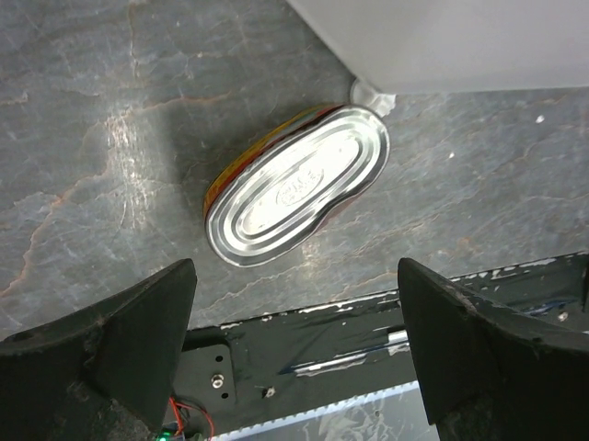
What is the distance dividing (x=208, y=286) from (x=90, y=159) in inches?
4.95

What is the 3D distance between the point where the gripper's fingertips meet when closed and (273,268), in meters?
0.154

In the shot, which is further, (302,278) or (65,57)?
(302,278)

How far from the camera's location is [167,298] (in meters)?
0.118

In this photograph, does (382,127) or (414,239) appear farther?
(414,239)

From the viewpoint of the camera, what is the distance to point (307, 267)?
0.309 m

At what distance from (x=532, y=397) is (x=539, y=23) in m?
0.115

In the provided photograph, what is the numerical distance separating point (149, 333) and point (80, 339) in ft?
0.107

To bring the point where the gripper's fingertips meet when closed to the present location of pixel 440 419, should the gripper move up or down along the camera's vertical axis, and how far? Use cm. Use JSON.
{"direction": "down", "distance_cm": 3.9}

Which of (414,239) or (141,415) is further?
(414,239)

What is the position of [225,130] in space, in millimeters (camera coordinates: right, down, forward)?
(-53, -64, 256)

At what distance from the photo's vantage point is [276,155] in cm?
22.6

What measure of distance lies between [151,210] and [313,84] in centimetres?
15.0

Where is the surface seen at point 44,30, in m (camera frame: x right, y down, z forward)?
(-0.152, -0.112, 0.211)

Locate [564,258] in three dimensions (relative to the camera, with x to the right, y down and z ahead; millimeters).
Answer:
(295, 43, 396)

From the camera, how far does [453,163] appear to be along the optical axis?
318mm

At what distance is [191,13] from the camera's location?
229 millimetres

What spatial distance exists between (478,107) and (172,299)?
11.74 inches

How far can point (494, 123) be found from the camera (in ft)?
1.042

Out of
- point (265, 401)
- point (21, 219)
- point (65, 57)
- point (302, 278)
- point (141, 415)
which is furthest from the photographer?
point (265, 401)

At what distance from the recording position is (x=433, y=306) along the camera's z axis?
4.22 inches

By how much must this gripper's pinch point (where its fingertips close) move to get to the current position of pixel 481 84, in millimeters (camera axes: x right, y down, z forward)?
(85, -81, 13)

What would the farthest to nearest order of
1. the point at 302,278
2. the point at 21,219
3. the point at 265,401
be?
the point at 265,401 → the point at 302,278 → the point at 21,219

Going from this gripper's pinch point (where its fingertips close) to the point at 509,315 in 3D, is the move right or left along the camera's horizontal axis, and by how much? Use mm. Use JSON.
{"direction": "right", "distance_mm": 53}

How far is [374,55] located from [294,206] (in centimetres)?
10.7

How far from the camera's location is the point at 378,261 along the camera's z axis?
32.8cm

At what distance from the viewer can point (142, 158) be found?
0.809 feet
